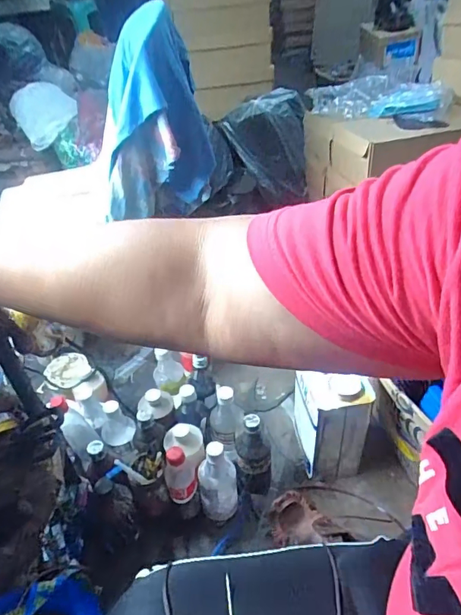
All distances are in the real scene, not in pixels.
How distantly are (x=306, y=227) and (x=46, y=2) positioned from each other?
2.382m

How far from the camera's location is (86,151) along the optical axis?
1.701 metres

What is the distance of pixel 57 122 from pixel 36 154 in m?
0.139

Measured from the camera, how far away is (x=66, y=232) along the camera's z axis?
1346 millimetres

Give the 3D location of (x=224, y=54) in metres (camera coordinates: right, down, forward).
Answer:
(-0.022, -0.896, 1.634)

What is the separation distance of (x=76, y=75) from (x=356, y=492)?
2.089 meters

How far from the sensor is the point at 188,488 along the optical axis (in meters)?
0.796

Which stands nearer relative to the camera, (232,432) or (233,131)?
(232,432)

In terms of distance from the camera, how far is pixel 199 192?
1.058 meters

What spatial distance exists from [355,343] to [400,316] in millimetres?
38

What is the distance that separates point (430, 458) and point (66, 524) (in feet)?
2.540

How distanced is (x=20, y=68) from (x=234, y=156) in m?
0.990

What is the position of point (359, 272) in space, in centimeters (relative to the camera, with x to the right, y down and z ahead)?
(6.3, -1.7, 22.3)

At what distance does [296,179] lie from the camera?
169.7cm

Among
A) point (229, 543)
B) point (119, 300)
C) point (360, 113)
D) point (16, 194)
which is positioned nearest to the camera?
point (119, 300)

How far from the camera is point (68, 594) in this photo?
547 mm

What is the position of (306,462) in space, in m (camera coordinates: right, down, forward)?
(0.156, 0.320, 0.929)

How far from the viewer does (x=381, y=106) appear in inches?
42.76

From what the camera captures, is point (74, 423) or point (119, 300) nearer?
point (119, 300)

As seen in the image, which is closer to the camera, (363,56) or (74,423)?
(74,423)

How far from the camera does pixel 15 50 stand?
187.9 centimetres

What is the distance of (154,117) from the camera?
34.40 inches

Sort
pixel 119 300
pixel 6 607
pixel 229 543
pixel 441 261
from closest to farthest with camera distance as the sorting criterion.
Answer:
pixel 441 261 < pixel 119 300 < pixel 6 607 < pixel 229 543
